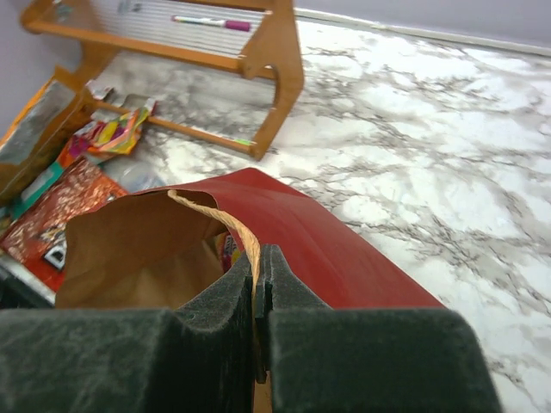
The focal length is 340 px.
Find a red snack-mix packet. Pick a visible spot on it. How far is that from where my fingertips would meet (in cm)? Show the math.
Where the fingertips would meet: at (261, 249), depth ~ 14.9 cm
Red snack-mix packet: at (33, 240), depth ~ 47.8 cm
Ahead = object depth - fingertip depth = 47.8 - 14.9 = 32.9 cm
Right of the fingertips ~ -34.2 cm
Down from the fingertips ~ 2.8 cm
Distance = sqrt(ahead**2 + right**2 + down**2) = sqrt(32.9**2 + (-34.2)**2 + 2.8**2) = 47.5 cm
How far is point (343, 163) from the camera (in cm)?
53.4
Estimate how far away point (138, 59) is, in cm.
76.4
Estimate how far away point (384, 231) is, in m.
0.470
